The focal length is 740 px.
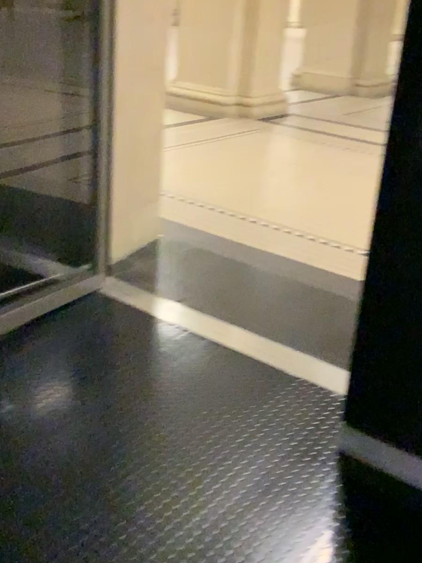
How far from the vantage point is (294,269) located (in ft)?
12.0

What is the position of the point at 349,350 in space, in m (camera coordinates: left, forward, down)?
(-0.43, 2.29, 0.21)

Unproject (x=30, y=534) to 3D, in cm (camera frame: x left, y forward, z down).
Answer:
(48, 199, 66)

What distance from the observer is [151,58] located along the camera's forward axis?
342 cm

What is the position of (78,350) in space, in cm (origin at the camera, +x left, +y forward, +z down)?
(50, 284, 26)

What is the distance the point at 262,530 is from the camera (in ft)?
6.67

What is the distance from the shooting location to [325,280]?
355cm

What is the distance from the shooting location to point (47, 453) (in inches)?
90.0

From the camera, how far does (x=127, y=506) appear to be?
2.10 meters

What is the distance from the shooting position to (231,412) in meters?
2.51

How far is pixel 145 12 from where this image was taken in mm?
3294

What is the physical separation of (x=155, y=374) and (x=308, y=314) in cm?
81

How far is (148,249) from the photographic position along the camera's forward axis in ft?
12.5

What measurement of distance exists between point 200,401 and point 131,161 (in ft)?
4.69
